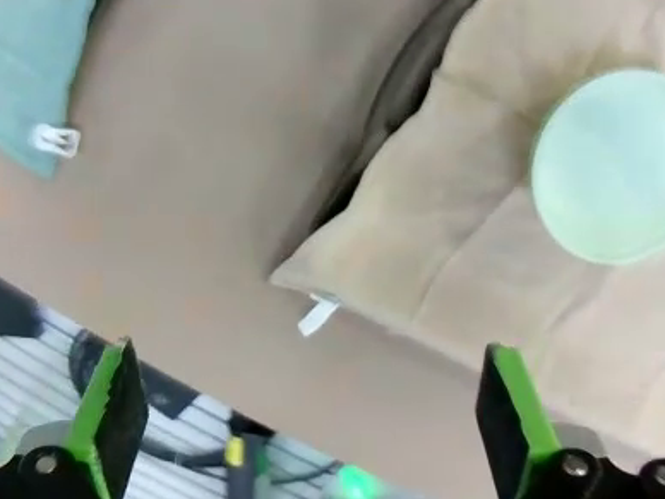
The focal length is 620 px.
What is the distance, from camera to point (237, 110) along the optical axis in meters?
0.375

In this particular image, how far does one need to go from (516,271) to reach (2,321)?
0.541m

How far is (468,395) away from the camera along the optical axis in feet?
1.512

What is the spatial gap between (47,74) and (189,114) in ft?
0.313

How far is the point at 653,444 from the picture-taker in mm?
446

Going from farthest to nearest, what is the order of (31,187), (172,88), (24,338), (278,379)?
(24,338) → (278,379) → (31,187) → (172,88)

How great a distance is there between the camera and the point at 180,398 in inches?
25.62

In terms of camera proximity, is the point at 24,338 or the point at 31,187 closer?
the point at 31,187

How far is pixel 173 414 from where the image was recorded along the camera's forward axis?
0.663 metres

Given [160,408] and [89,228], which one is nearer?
[89,228]

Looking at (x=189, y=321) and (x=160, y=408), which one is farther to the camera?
(x=160, y=408)

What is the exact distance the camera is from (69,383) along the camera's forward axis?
67.3cm

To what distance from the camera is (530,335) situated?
16.41 inches

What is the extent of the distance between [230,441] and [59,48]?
44.8cm

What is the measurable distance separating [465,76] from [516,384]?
10.14 inches

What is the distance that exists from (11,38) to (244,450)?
0.469 metres

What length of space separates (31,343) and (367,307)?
44.8 centimetres

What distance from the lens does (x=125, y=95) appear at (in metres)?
0.373

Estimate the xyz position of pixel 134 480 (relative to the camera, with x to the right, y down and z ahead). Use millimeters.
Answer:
(-252, 304, 742)

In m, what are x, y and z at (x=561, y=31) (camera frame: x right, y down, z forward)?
(0.134, -0.124, 0.329)

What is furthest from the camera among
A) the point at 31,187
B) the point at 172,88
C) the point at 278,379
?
the point at 278,379

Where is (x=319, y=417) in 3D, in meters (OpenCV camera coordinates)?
(-0.009, 0.133, 0.480)

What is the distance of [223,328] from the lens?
44.7 centimetres
